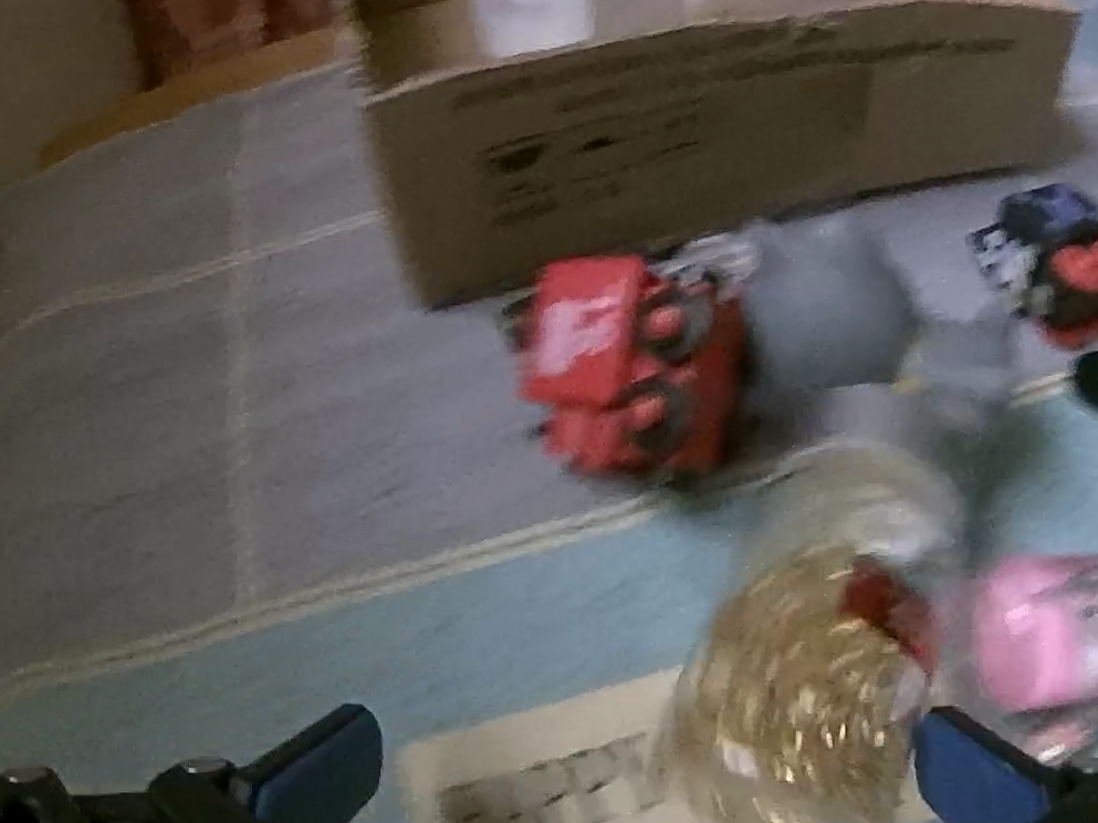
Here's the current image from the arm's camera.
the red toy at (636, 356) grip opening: 0.053 m.
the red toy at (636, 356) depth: 0.181 m.
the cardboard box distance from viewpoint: 0.215 m.
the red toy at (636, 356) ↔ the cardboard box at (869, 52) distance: 0.132 m.
